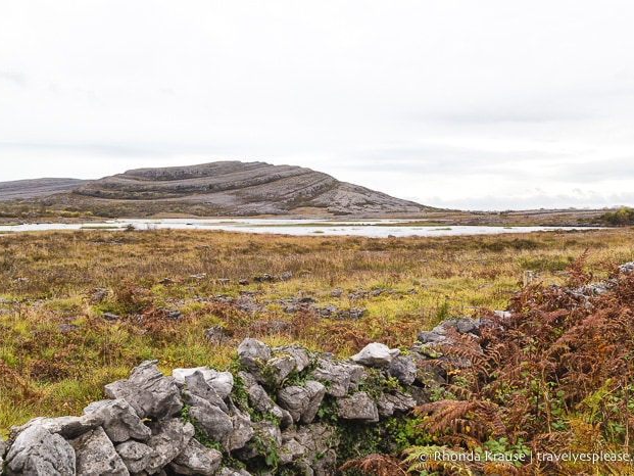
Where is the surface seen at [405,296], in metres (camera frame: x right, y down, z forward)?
(3.12, 2.08, 13.97)

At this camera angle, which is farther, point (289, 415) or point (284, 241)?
point (284, 241)

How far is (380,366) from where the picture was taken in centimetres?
654

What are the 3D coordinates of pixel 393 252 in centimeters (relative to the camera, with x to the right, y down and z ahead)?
(579, 114, 3006)

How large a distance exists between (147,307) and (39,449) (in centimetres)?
854

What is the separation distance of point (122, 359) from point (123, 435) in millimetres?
4014

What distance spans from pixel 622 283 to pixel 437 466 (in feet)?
21.5

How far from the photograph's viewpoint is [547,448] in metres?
4.57

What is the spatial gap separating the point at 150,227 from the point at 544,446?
57.0 metres

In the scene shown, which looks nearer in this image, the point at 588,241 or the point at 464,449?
the point at 464,449

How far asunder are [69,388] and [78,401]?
570mm

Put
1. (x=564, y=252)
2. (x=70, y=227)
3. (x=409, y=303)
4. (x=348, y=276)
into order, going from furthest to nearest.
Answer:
(x=70, y=227) > (x=564, y=252) > (x=348, y=276) > (x=409, y=303)

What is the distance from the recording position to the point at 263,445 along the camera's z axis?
4.71 m

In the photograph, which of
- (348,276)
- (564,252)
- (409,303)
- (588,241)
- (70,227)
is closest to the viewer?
(409,303)

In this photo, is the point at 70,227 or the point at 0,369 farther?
the point at 70,227

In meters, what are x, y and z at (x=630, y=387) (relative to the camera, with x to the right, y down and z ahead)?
(4.18, 2.00, 5.33)

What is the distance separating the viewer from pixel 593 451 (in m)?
4.58

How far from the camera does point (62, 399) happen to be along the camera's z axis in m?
5.18

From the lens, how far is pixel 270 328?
32.2ft

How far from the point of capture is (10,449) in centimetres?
316

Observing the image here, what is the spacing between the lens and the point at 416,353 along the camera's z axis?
7.09 metres

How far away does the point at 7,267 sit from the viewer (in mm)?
20396

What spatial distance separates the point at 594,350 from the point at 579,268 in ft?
8.95
